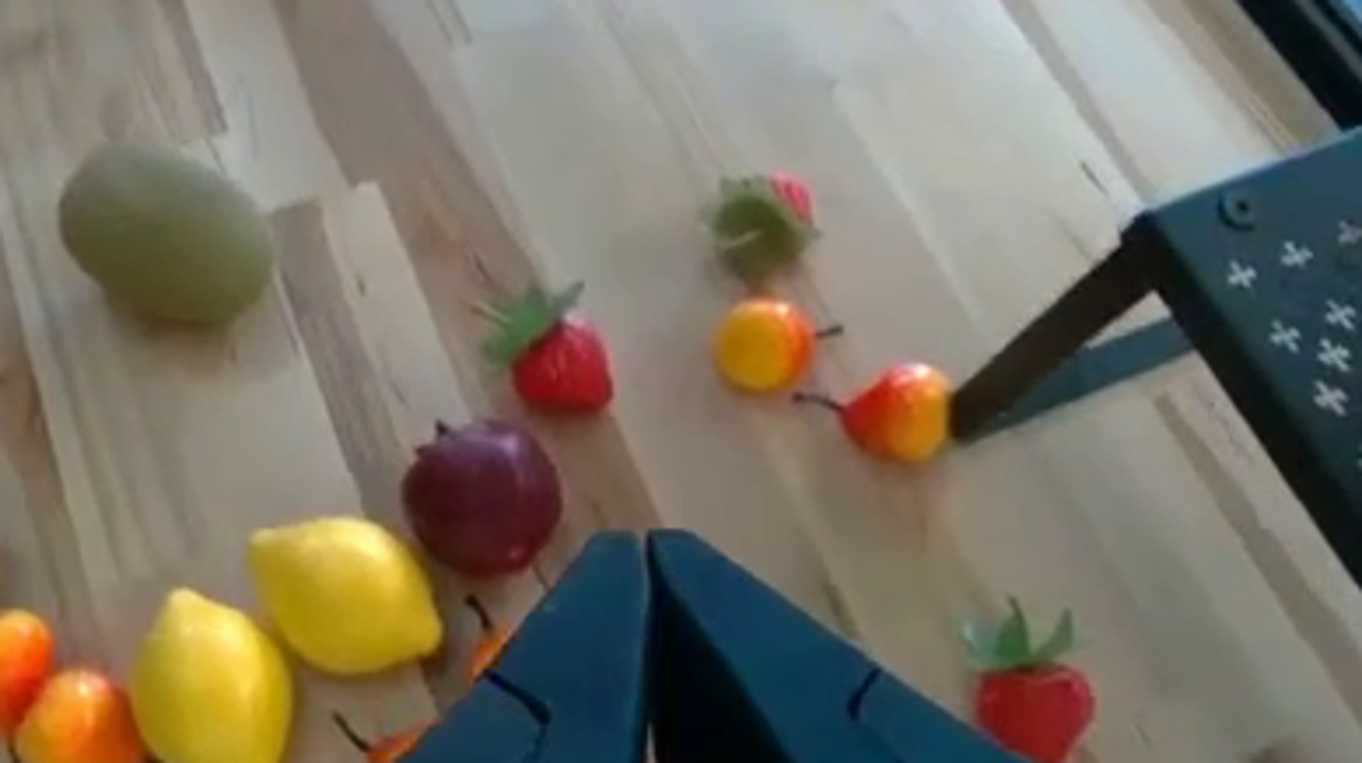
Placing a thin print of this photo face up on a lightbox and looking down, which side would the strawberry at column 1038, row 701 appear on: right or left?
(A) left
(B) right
(B)
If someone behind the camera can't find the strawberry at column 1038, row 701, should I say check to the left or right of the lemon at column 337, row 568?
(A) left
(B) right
(B)
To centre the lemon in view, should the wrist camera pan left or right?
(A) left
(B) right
(A)
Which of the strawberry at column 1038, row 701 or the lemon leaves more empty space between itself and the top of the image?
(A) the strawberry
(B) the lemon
(A)
